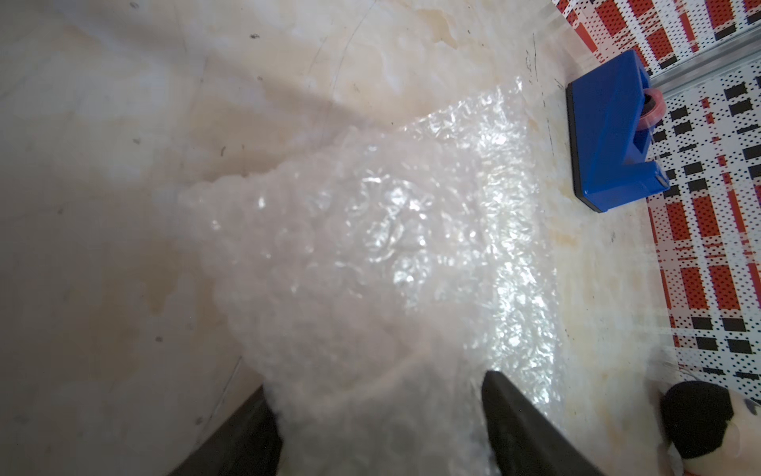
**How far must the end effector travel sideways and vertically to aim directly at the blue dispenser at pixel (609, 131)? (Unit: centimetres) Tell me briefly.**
It needs 24.2 centimetres right and 5.2 centimetres up.

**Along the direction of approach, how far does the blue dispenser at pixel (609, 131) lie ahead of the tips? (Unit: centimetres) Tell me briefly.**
Around 24.0 centimetres to go.

